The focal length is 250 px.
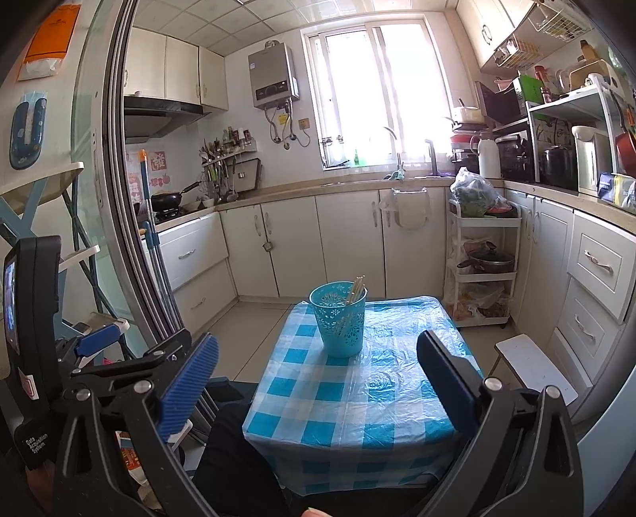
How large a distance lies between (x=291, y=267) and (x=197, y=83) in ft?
5.51

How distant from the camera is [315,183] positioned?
1.81 metres

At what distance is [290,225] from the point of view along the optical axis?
58.06 inches

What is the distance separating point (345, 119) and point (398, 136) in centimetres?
42.9

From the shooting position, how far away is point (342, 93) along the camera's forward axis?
1571mm

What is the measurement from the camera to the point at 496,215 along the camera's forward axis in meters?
0.88

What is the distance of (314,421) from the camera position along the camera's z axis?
0.40 m

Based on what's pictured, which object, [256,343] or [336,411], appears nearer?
[336,411]

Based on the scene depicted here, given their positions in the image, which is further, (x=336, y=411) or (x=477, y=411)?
(x=336, y=411)

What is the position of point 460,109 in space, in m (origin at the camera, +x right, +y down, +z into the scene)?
(0.931, -1.025, 1.139)

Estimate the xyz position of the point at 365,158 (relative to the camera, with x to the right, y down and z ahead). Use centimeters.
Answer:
(36.4, -83.1, 173.0)

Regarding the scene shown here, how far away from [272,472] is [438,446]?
32.3cm

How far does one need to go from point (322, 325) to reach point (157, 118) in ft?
5.53

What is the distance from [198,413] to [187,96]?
196.9 cm

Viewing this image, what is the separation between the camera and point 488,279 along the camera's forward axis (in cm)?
98.6

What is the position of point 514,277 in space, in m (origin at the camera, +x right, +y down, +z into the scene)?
(0.991, 0.055, 0.940)

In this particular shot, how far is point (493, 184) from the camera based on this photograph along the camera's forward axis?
102.6 centimetres

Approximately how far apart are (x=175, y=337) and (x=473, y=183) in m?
1.14

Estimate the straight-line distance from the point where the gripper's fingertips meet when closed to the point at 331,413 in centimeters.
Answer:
37.6

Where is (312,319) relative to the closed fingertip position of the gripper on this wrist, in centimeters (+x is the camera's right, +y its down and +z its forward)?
(-1.7, 12.8, 61.7)

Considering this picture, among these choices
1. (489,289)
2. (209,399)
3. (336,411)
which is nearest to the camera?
(336,411)

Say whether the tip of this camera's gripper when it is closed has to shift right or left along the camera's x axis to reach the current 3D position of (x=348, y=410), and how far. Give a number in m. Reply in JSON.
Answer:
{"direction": "right", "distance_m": 0.059}

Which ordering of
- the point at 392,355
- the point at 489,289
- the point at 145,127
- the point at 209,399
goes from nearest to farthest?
the point at 392,355
the point at 209,399
the point at 489,289
the point at 145,127

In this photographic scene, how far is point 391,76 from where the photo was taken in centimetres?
141.3

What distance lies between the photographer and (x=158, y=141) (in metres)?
1.52

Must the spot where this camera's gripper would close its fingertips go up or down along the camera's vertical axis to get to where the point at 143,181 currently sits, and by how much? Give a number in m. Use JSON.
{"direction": "up", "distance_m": 0.286}

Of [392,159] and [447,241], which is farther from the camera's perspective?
[392,159]
